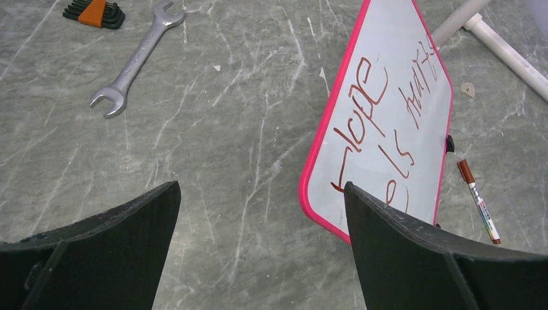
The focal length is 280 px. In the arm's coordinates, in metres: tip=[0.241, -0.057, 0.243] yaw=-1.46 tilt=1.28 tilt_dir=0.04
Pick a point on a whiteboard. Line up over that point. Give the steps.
Whiteboard: pixel (377, 148)
Spot straight below the gripper: (229, 236)
Gap right in the image ~ 0.143 m
Gap up in the image ~ 0.082 m
Image right, in the arm's axes = (cos(yaw), sin(yaw)) = (cos(-1.46), sin(-1.46)) = (0.111, -0.994)
Image up, in the arm's axes = (-sin(yaw), cos(yaw)) = (0.994, 0.111)
Move = gap right * image right + gap up * image up = 0.143 * (0.111, -0.994) + 0.082 * (0.994, 0.111) = (0.097, -0.133) m
Target = tip + move = (0.241, -0.057) + (0.097, -0.133) = (0.338, -0.190) m
Distance to move = sqrt(0.097**2 + (-0.133)**2) = 0.165 m
Lined up before moving (within 0.02 m)? 0.165 >= 0.02, so no
